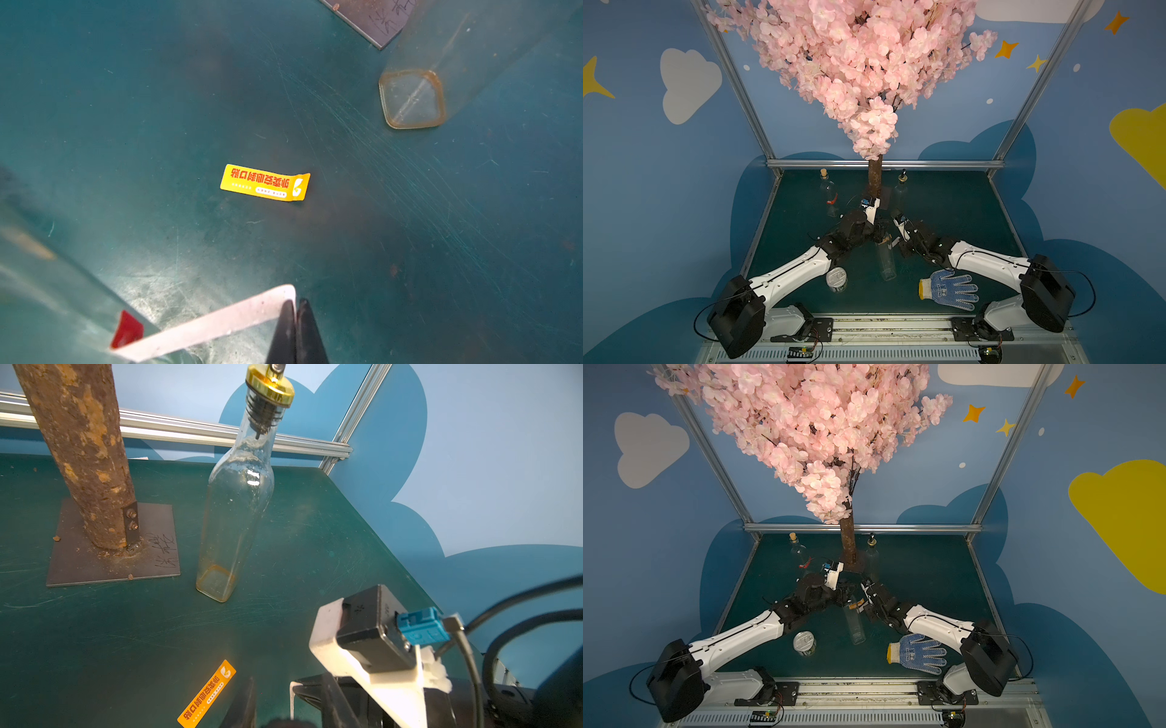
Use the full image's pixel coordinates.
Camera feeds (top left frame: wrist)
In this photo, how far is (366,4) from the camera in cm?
25.6

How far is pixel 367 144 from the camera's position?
0.715 ft

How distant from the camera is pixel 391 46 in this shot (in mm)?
245

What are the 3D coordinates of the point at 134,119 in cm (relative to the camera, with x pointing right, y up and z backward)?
(-14.7, 5.5, -22.8)

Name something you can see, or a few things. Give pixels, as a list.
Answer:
- label [206,326]

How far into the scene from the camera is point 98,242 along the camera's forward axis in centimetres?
20.0

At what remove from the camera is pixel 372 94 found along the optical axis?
0.23m

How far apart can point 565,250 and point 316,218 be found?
7.68 inches

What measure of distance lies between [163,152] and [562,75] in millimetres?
382

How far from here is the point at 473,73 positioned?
156 millimetres

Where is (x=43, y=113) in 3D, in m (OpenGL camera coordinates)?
(-0.237, 0.061, -0.231)

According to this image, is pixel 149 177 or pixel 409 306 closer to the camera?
pixel 409 306

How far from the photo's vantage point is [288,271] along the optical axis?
0.19 metres

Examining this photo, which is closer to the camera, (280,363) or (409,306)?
(280,363)

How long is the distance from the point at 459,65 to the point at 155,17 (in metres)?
0.29

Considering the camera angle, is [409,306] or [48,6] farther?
[48,6]

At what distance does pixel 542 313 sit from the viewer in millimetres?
182

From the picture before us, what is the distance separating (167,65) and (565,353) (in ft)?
1.29
